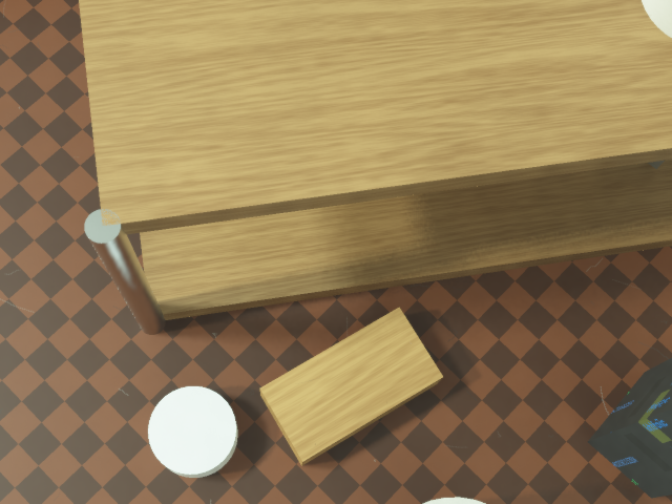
What distance separates the cylinder near (193, 432) from the camera?
approximately 48.3cm

Estimate the camera's range to the block near (350, 385).
approximately 49.2cm

Is the spot at pixel (318, 237) or the spot at pixel (381, 117) the nearer one?
the spot at pixel (381, 117)

Looking at this photo, what's the depth of the spot at pixel (652, 467)?
approximately 47.0cm

If I'm looking through this camera, how far away is the spot at pixel (579, 245)?
approximately 52.8cm

